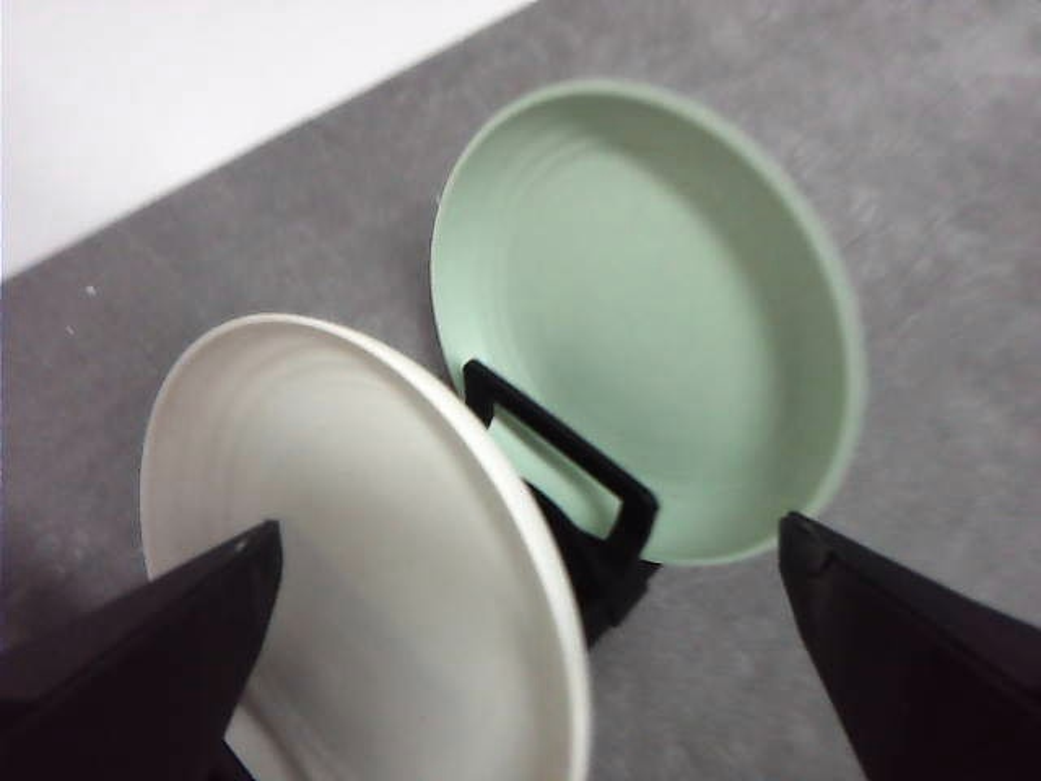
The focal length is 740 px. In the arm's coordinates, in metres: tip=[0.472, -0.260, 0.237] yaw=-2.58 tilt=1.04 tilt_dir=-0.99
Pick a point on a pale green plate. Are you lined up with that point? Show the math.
Pale green plate: pixel (635, 267)
Going straight down, the gripper lands at: (548, 704)
Gap right in the picture: about 0.040 m
Gap up in the picture: about 0.177 m
Picture right, in the arm's axes = (cos(yaw), sin(yaw)) = (cos(-2.58), sin(-2.58)) = (-0.846, -0.533)
Picture up, in the arm's axes = (-sin(yaw), cos(yaw)) = (0.533, -0.846)
Move = gap right * picture right + gap up * picture up = 0.040 * (-0.846, -0.533) + 0.177 * (0.533, -0.846) = (0.061, -0.171) m
Target = tip + move = (0.472, -0.260) + (0.061, -0.171) = (0.533, -0.431) m
Distance to move = sqrt(0.061^2 + (-0.171)^2) = 0.182 m
Lined up (within 0.02 m)? 0.182 >= 0.02, so no
